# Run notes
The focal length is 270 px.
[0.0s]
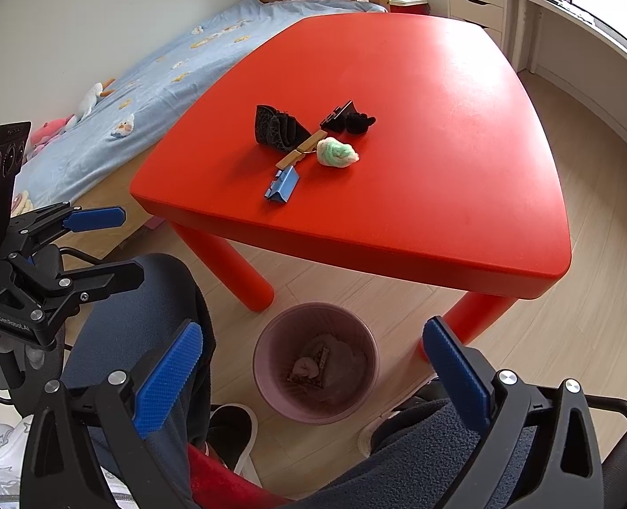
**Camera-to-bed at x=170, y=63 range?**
88.3 cm

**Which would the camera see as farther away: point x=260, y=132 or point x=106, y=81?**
point x=106, y=81

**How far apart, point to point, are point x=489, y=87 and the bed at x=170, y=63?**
127.7 cm

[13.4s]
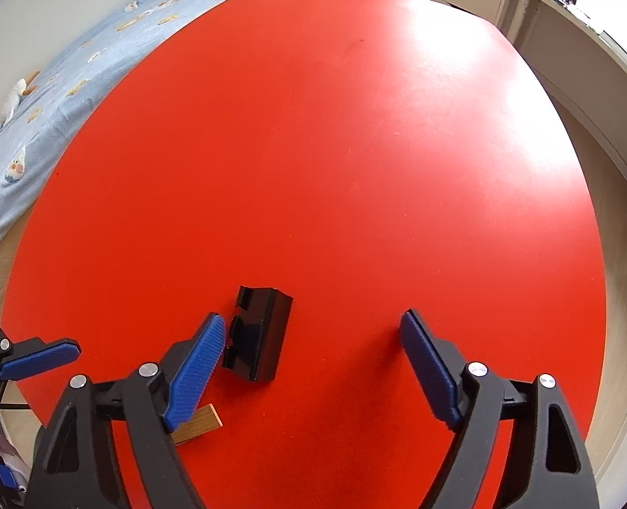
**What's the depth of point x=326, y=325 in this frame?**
12.2 cm

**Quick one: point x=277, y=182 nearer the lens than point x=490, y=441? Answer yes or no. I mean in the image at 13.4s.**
no

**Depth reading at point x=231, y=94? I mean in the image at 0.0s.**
36.6 cm

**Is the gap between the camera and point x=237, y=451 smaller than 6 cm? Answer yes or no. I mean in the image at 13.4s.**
no

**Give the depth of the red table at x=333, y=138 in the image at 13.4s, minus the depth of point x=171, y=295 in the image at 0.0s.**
-12.0 cm

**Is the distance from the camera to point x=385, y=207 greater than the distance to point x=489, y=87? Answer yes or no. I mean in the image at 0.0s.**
no

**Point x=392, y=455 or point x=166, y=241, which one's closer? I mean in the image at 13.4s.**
point x=392, y=455

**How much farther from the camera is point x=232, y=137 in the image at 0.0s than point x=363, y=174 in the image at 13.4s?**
14.8 cm

